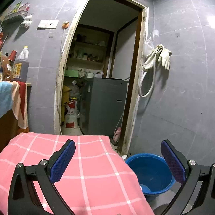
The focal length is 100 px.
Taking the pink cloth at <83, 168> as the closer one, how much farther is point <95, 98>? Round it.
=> 92 cm
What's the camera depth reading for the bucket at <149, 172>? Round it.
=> 49 cm
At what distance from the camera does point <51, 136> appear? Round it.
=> 42 cm
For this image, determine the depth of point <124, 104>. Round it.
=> 140 cm
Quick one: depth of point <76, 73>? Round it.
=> 176 cm
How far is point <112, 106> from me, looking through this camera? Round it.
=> 132 cm
